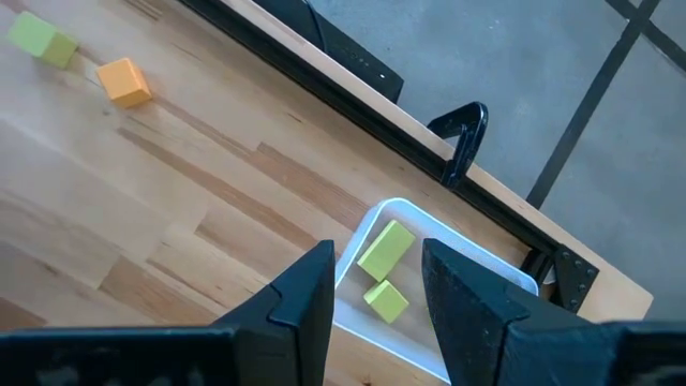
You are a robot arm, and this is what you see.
Measured from the camera, the surface at <15, 158> is 315 mm away.
Measured from the camera, the surface at <271, 112> is 361 mm away.
Measured from the camera, the surface at <149, 217> is 337 mm away.
Measured from the camera, the surface at <42, 137> is 320 mm away.
Measured from the camera, the surface at <20, 234> is 316 mm away.
Measured from the camera, the surface at <434, 147> is 381 mm away.
